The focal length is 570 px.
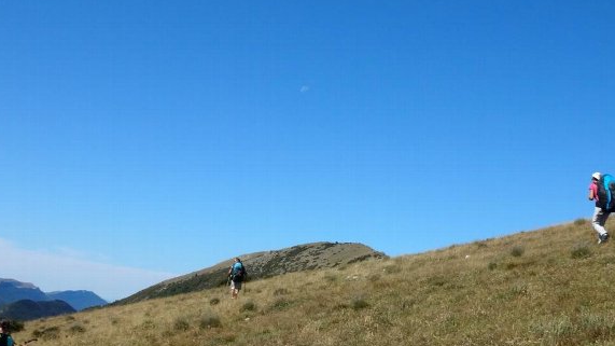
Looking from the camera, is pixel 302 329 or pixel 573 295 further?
pixel 302 329

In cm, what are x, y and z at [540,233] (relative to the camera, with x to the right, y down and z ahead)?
(1112, 296, 2677)

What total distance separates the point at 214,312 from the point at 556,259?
13876 mm

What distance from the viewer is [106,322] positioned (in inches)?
1142

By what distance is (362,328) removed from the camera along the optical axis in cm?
1456

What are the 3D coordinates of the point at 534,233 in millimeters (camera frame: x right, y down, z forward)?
(11146, 3034, 27469)

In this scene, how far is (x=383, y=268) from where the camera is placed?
26.6 m

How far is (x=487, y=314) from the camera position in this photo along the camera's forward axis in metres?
12.8

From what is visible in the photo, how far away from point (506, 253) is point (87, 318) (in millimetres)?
24509

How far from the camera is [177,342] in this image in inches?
721

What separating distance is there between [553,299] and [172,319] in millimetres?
16514

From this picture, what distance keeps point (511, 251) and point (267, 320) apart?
9707 mm

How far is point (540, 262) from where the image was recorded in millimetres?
17935

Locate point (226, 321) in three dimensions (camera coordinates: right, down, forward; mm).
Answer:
(-3022, 5630, 20950)

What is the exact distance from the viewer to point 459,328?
1217 cm

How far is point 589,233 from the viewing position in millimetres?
22216

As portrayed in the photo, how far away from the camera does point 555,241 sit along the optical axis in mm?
21967

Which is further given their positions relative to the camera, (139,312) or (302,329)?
(139,312)

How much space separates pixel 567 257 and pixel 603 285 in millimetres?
4828

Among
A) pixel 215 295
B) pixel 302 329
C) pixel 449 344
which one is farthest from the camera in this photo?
pixel 215 295

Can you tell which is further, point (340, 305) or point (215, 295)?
point (215, 295)

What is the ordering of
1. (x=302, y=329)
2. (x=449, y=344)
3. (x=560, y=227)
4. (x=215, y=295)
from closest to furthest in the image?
(x=449, y=344) → (x=302, y=329) → (x=560, y=227) → (x=215, y=295)

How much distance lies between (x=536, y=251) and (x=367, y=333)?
9616 mm
